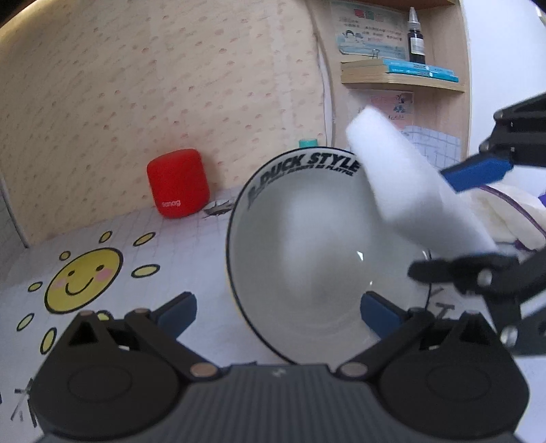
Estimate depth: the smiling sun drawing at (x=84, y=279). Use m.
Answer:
0.22
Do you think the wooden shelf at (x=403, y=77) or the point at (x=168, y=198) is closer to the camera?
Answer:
wooden shelf at (x=403, y=77)
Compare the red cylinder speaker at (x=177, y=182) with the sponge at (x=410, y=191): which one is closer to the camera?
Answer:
sponge
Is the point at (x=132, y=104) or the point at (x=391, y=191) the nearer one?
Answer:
point at (x=391, y=191)
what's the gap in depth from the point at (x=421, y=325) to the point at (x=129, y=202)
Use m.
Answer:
0.27
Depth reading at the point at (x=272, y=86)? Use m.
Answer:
0.32
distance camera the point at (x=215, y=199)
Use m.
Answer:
0.35
